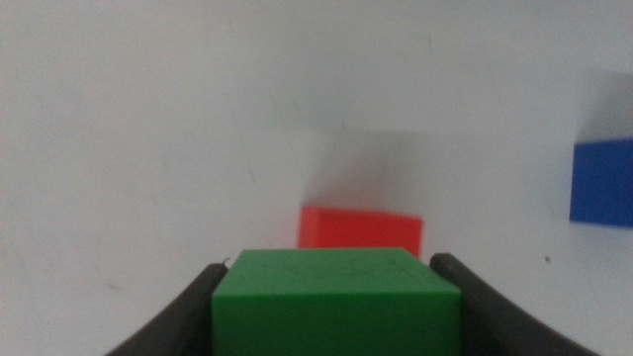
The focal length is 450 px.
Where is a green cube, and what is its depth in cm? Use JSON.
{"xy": [341, 302], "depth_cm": 8.7}
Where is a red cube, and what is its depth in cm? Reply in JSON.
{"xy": [334, 227], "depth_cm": 23.3}
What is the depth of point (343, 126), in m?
0.249
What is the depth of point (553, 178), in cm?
27.0
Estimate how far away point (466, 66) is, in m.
0.262
